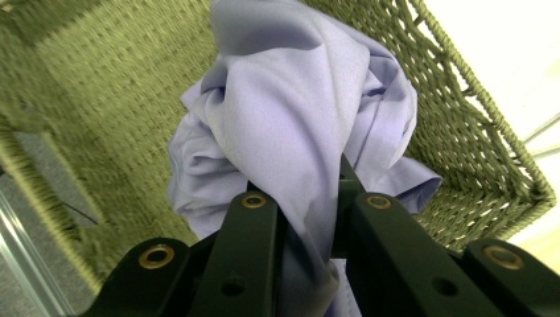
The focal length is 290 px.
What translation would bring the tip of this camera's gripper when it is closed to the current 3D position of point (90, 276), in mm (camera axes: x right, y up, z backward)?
(-119, -62, -50)

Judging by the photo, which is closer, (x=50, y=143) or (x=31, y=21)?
(x=50, y=143)

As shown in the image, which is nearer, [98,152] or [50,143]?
[50,143]

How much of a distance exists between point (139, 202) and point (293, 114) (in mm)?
241

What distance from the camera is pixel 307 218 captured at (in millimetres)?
88

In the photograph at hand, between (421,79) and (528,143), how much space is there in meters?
0.175

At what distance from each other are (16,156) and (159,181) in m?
0.120

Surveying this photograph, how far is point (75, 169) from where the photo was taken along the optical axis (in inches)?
8.44

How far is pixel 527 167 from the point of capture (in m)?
0.175

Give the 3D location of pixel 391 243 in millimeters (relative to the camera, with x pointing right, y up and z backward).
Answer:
(24, -18, -61)

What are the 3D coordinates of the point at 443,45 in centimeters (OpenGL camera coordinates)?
(10.2, 7.0, -17.6)

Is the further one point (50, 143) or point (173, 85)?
point (173, 85)

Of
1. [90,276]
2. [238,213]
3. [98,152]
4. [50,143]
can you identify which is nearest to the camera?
[238,213]

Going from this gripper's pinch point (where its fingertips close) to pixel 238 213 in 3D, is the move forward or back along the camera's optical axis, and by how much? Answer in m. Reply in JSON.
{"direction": "back", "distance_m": 0.038}

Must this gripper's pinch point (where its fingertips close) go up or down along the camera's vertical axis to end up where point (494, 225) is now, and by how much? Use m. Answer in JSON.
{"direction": "down", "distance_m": 0.037}

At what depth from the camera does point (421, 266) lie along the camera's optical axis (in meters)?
0.055

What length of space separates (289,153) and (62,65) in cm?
29.6

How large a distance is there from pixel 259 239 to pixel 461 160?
0.734 ft

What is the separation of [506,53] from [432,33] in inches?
7.04

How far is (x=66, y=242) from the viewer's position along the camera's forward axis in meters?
0.162

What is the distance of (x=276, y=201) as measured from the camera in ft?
0.274

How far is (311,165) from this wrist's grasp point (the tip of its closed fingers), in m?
0.023

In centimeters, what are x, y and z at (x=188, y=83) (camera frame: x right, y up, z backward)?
(-8.9, 7.3, -28.2)

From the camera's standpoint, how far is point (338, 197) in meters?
0.090

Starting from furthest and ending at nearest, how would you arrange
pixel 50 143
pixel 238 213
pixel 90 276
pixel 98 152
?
1. pixel 98 152
2. pixel 50 143
3. pixel 90 276
4. pixel 238 213

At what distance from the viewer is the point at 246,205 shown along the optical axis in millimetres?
79

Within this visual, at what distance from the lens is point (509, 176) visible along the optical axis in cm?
19.1
